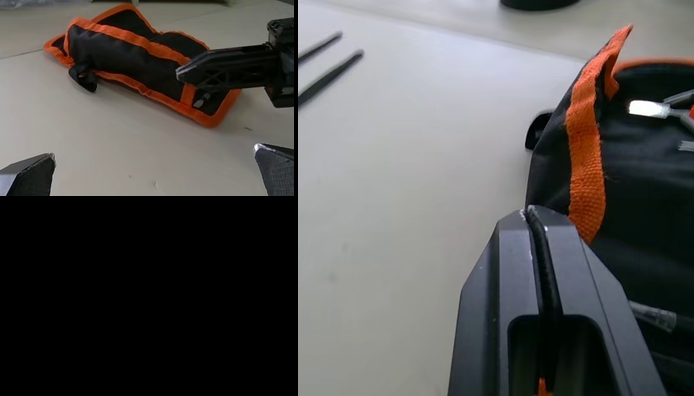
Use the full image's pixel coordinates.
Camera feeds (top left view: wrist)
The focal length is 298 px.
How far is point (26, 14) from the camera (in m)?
0.42
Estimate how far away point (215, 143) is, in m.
0.24
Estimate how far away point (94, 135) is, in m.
0.23
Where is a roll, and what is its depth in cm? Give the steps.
Position in the image: (127, 55)
Edges: (69, 26), (228, 110)
Span in pixels = sqrt((228 - 69)^2 + (110 - 26)^2) = 180 px
True span: about 17.5 cm
Distance from the camera = focal length * true span / span in pixels = 298 * 17.5 / 180 = 29.0 cm
